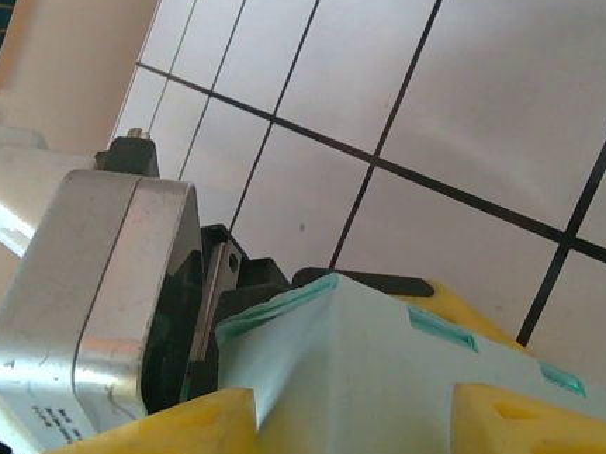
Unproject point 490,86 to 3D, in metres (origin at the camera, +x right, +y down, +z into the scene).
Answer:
(0.070, -0.052, 0.201)

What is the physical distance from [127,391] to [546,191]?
13.8cm

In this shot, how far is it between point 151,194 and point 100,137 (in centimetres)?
57.2

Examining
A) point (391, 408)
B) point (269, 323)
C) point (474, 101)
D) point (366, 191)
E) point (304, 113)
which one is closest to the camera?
point (391, 408)

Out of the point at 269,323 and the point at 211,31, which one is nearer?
the point at 269,323

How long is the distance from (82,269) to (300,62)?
0.779 feet

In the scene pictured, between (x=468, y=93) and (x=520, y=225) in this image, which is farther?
(x=468, y=93)

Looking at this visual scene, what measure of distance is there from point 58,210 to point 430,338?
0.246 ft

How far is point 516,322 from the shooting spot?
173mm

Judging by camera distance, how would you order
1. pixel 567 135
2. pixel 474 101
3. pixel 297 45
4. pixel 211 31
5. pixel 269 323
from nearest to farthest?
pixel 269 323 < pixel 567 135 < pixel 474 101 < pixel 297 45 < pixel 211 31

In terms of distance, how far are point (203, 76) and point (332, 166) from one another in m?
0.199

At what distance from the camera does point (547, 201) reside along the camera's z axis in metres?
0.172

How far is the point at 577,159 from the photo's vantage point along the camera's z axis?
0.549 ft

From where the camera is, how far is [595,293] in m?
0.154

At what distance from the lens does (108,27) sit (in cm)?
60.2

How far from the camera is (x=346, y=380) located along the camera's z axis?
3.52 inches

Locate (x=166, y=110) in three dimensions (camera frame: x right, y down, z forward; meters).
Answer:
(-0.113, -0.098, 0.470)

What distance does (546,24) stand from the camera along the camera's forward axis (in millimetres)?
186

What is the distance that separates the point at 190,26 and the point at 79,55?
191 millimetres

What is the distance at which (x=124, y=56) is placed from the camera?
61.5 cm

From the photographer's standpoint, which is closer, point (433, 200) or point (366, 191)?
point (433, 200)

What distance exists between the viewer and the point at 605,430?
0.231 feet

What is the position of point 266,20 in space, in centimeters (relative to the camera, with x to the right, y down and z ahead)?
(-2.4, -13.5, 36.0)
